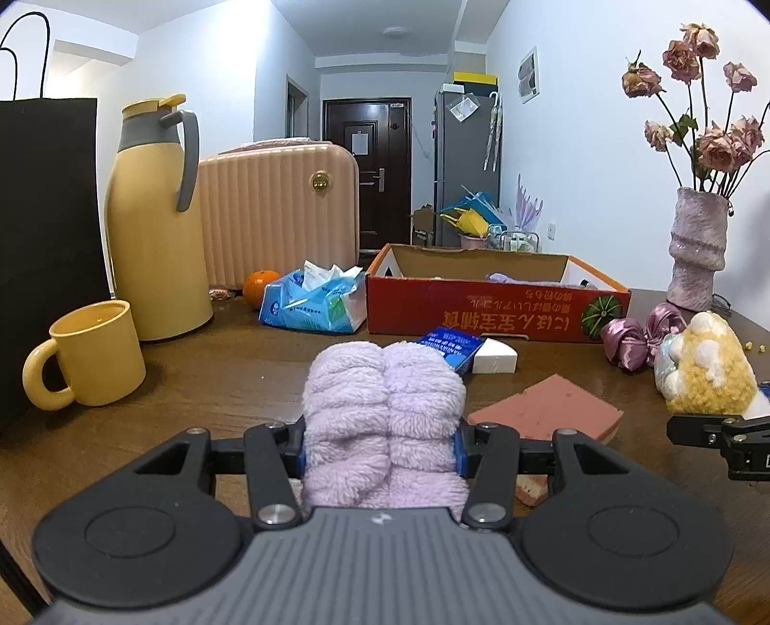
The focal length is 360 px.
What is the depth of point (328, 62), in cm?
365.4
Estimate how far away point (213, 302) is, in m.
0.53
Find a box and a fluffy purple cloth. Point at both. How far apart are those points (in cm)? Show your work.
Box: at (418, 289), depth ≈ 39.0 cm
Fluffy purple cloth: at (383, 413), depth ≈ 11.0 cm
Offset across the image ≈ 7.3 cm
Depth offset = 39.0 − 11.0 = 28.0 cm
Total distance = √(offset across the image² + depth offset²) = √(7.3² + 28.0²) = 28.9 cm
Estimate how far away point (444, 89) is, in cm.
256.2
